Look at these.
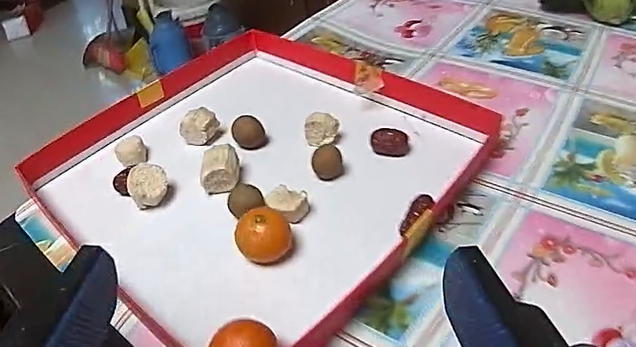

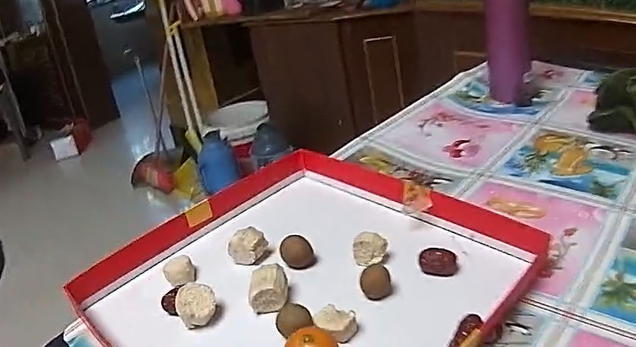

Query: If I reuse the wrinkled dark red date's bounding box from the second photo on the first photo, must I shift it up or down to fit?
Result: up
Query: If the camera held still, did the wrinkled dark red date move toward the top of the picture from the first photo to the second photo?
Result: no
